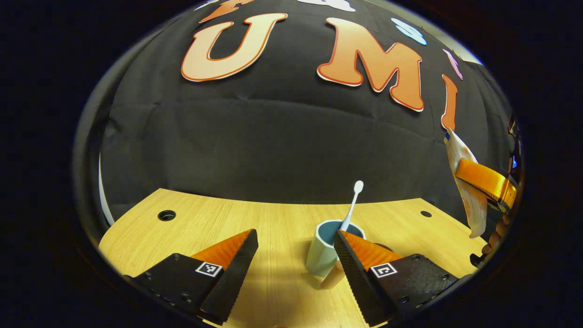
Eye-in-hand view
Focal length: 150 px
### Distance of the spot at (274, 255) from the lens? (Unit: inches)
Somewhere near 10.1 inches.

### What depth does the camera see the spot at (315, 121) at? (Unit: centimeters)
I'd say 38.1 centimeters.

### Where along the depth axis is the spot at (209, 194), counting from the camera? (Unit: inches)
17.7 inches or so.

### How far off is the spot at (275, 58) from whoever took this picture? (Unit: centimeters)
That's 30.5 centimeters.

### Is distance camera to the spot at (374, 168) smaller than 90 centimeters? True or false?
True.

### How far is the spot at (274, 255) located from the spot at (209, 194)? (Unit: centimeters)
32.4 centimeters or so.

